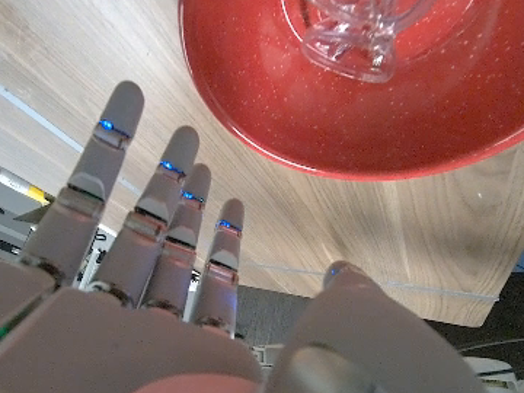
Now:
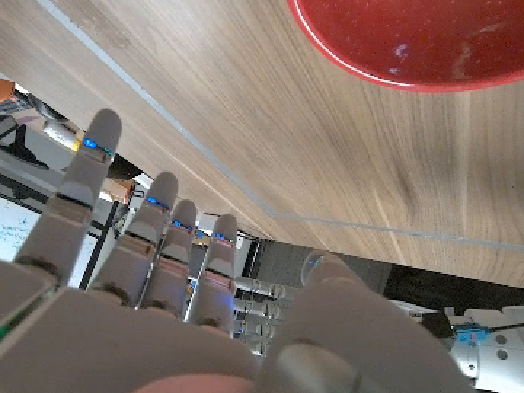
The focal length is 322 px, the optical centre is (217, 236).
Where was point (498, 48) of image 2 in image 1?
[403, 146]
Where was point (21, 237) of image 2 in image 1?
out of view
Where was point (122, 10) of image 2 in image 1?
[57, 84]
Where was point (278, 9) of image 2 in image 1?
hidden
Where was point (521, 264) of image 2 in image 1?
[464, 307]
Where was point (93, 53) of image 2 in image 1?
[33, 118]
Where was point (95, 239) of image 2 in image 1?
hidden
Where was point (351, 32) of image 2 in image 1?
[271, 124]
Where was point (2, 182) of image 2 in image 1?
out of view
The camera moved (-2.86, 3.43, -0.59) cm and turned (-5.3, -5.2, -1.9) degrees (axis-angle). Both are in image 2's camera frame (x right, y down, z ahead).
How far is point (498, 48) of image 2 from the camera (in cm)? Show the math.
In image 1: (403, 146)
Lens distortion: small, but non-square pixels can throw off triangulation
Depth by eye ≈ 17.9 cm
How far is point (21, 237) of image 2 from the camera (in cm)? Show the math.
In image 1: out of view, so can't triangulate
Depth by eye ≈ 196.7 cm
